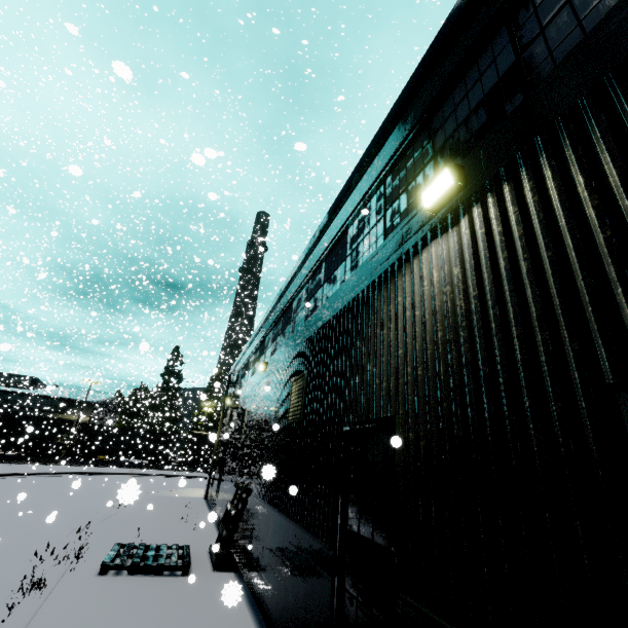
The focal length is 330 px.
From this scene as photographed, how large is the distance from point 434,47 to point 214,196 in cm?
370

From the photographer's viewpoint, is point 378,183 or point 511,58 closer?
point 511,58

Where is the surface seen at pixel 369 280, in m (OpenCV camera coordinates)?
(0.84, -0.51, 4.97)

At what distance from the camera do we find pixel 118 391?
7296 cm

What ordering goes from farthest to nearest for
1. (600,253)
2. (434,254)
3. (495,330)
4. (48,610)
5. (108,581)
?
1. (108,581)
2. (48,610)
3. (434,254)
4. (495,330)
5. (600,253)

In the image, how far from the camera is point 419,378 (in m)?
3.34

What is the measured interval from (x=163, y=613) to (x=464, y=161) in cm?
855

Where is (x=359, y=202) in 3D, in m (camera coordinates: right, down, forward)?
(0.85, -2.10, 6.20)

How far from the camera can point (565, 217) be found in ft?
7.35

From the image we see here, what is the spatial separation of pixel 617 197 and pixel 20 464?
1717 inches

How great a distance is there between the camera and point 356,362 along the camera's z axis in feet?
15.7

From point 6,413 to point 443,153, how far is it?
4640cm

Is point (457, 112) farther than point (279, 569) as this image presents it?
No

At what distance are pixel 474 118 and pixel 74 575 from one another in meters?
11.0

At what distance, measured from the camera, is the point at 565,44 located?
2716 mm

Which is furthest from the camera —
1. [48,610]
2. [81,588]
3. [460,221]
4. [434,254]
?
[81,588]

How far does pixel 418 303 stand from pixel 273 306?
29.3ft

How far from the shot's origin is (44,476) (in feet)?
80.3

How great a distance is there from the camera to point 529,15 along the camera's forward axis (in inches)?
125

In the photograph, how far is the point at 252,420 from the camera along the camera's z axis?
11591 mm

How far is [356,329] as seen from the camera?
504cm

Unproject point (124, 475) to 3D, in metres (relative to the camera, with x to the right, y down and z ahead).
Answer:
(-17.93, 15.28, 31.11)

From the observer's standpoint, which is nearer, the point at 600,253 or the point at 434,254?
the point at 600,253
